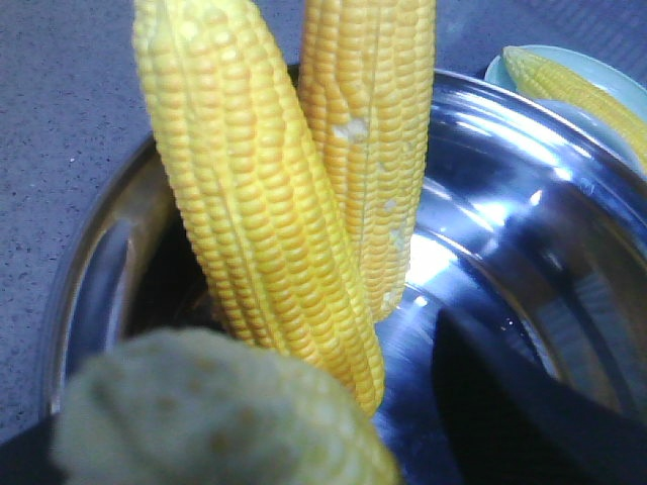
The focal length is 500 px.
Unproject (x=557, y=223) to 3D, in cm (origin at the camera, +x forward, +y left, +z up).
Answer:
(22.5, -11.0, -0.1)

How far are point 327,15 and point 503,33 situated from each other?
0.46m

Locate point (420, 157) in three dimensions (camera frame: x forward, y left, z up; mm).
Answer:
(185, -40, 24)

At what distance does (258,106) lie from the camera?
136mm

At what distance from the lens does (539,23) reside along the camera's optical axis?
57.6 cm

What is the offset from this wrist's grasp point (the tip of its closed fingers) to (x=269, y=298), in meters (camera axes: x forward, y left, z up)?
(0.032, 0.013, 0.007)

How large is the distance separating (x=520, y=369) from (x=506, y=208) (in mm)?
158

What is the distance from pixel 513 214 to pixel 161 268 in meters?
0.16

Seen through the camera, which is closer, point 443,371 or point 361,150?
point 443,371

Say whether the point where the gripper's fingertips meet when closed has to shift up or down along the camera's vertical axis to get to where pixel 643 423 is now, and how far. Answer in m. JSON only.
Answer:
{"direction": "down", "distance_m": 0.050}

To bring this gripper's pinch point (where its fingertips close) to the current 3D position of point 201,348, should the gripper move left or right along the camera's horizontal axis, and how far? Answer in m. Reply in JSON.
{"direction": "left", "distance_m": 0.018}

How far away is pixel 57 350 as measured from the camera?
128mm

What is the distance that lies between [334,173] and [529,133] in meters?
0.10

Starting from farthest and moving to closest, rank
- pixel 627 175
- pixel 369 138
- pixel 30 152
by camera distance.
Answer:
pixel 30 152 → pixel 627 175 → pixel 369 138

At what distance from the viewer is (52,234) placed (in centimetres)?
28.6

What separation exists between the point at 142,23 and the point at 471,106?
146mm

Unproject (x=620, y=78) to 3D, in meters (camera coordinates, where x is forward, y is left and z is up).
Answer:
(0.474, -0.290, 0.135)

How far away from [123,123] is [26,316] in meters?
0.14

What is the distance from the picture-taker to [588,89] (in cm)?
40.8

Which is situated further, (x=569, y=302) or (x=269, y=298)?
(x=569, y=302)

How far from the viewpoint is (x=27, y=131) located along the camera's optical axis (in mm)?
321

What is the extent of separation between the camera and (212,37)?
12.9 cm

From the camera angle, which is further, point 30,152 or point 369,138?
point 30,152

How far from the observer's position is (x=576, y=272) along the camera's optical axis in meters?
0.22

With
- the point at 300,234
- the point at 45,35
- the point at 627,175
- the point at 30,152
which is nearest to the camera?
the point at 300,234

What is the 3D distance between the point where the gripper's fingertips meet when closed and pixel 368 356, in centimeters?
6.7

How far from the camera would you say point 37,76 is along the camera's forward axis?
0.35m
